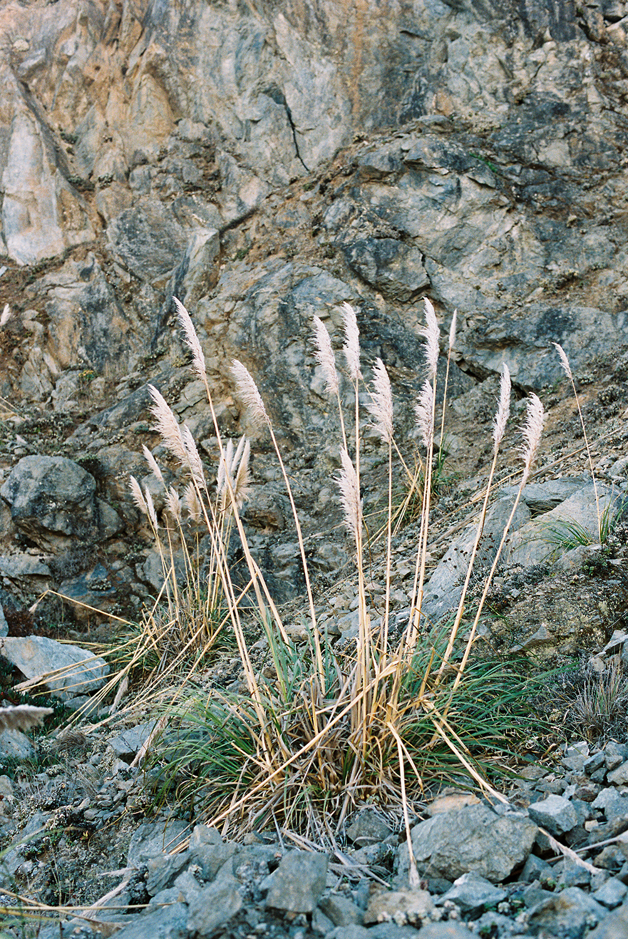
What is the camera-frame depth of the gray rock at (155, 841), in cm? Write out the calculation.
Edge pixels: (127, 863), (190, 828)
Actual span across the view ≈ 36.2 cm
Apparent span = √((190 - 127)² + (863 - 828)²) = 72 px
Focal length ≈ 620 px
Distance = focal length × actual span / apparent span = 620 × 36.2 / 72 = 311.7 cm
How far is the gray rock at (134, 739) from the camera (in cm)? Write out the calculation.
Edge pixels: (151, 721), (123, 761)
Actual span across the view ≈ 34.8 cm
Apparent span = √((151 - 123)² + (761 - 721)²) = 49 px
Distance = focal length × actual span / apparent span = 620 × 34.8 / 49 = 440.3 cm
